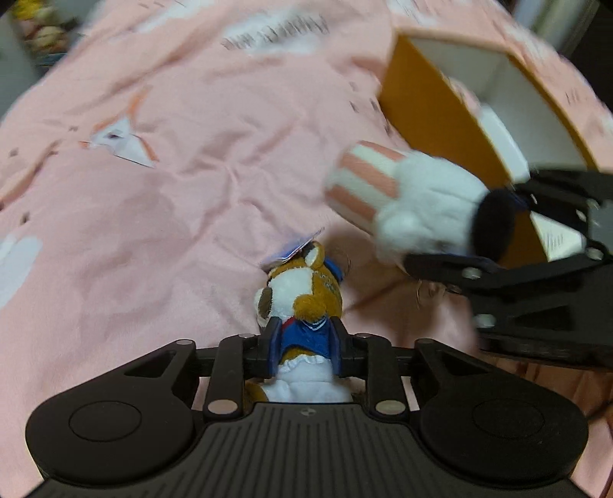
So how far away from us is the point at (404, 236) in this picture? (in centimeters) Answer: 14.2
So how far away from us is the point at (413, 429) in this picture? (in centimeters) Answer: 5.3
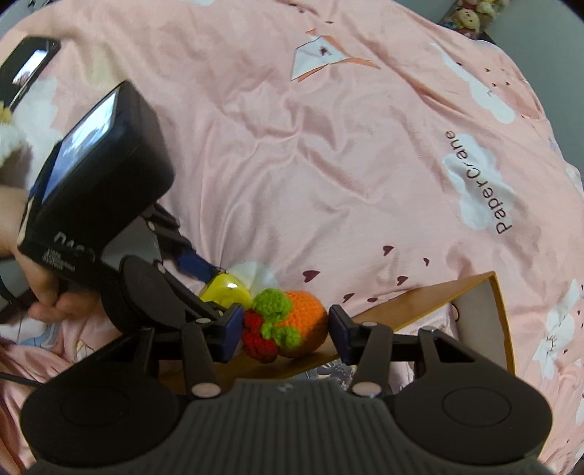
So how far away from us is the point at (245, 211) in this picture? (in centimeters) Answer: 24.4
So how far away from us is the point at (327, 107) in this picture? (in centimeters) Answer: 28.9
